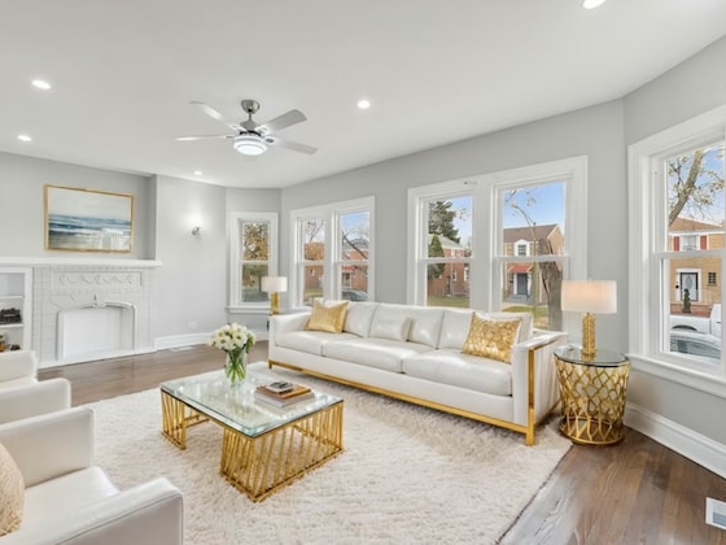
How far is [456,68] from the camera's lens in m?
2.80

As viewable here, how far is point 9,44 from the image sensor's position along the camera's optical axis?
7.80 feet

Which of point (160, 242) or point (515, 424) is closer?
point (515, 424)

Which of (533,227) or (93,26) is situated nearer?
(93,26)

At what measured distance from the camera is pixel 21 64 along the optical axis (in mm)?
2600

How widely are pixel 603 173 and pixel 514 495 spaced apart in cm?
281

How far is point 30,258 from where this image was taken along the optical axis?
179 inches

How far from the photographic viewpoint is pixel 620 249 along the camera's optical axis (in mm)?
3302

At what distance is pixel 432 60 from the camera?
269 cm

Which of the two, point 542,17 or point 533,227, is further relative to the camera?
point 533,227

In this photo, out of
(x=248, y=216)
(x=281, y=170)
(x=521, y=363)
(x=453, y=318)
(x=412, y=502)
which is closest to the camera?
(x=412, y=502)

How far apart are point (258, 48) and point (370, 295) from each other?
3472 mm

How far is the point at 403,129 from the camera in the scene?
4.01 metres

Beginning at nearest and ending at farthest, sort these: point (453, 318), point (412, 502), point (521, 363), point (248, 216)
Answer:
1. point (412, 502)
2. point (521, 363)
3. point (453, 318)
4. point (248, 216)

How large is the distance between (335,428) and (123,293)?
4455 mm

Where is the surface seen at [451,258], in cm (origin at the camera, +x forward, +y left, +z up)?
(458, -107, 17)

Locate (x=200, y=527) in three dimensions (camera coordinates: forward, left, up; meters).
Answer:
(1.80, 0.80, -1.25)

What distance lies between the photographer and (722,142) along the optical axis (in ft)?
8.53

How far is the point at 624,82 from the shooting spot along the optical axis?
10.0 ft

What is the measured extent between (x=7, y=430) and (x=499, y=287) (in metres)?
4.03

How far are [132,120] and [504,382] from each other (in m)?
4.14

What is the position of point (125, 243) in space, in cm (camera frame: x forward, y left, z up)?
(562, 367, 45)

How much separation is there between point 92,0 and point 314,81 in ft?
4.76
